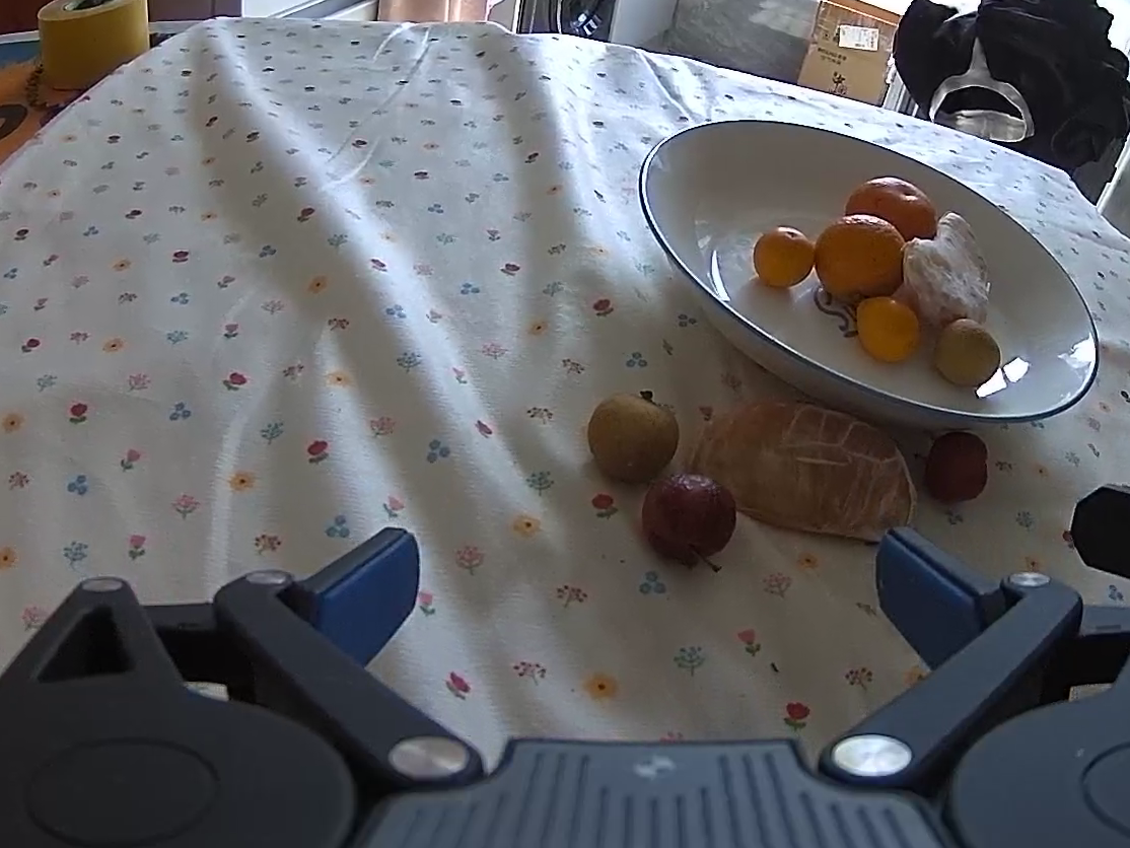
**Question:** Depth estimate for the small dark red fruit at column 690, row 515, please. (in centimetres) No need to be exact. Answer in JSON.
**Answer:** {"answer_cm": 20}

**Question:** Depth estimate for the yellow tape roll, please. (in centimetres) No need to be exact. Answer in JSON.
**Answer:** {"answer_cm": 34}

**Question:** Depth estimate for the brownish round fruit at column 955, row 466, please. (in centimetres) No need to be exact. Answer in JSON.
**Answer:** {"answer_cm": 24}

**Question:** Depth estimate for the white plate, please. (in centimetres) No need to be exact. Answer in JSON.
**Answer:** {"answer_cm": 34}

**Question:** Depth estimate for the yellow-green fruit at column 634, row 438, please. (in centimetres) No need to be exact. Answer in JSON.
**Answer:** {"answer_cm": 22}

**Question:** i wonder if the small dark red fruit at column 690, row 515 is wider than 5 cm
Answer in JSON.
**Answer:** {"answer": false}

**Question:** Teleop here, how wide is the yellow-green fruit at column 634, row 438 so I can set the jaws (centimetres)? No need to be exact. Answer in JSON.
**Answer:** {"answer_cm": 3}

